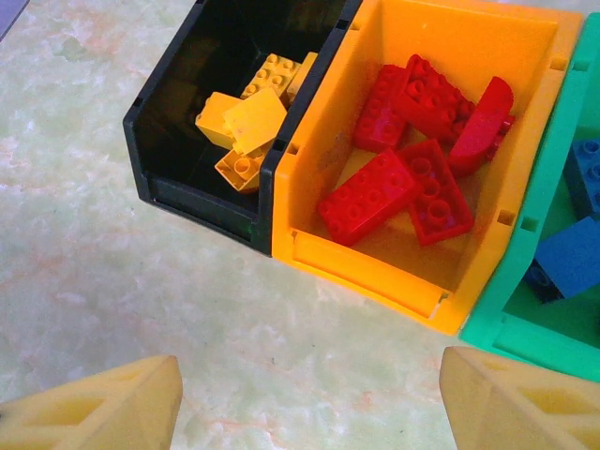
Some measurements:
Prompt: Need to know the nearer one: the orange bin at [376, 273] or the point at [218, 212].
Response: orange bin at [376, 273]

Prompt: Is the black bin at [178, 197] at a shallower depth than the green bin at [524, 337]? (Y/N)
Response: N

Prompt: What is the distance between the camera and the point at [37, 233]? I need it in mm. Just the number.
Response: 336

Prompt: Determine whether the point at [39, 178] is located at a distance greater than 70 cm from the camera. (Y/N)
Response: N

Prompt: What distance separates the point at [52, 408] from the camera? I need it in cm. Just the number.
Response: 6.9

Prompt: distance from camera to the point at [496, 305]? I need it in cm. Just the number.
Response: 17.8

